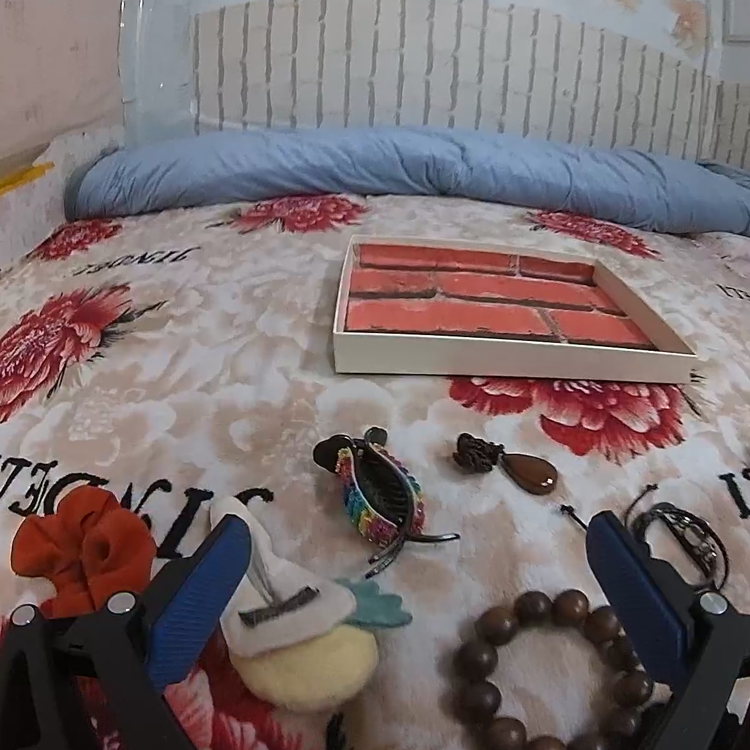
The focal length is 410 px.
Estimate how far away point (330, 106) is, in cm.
99.0
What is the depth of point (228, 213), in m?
0.69
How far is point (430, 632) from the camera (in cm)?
16.6
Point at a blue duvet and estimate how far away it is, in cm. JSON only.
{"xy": [659, 193], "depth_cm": 79.3}
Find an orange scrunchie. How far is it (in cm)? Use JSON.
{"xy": [95, 550], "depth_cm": 12.6}
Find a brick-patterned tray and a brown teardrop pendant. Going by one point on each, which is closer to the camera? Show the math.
Brick-patterned tray: at (417, 306), depth ≈ 39.8 cm
Brown teardrop pendant: at (531, 473), depth ≈ 24.5 cm
Depths: 24.5 < 39.8
Closer: brown teardrop pendant
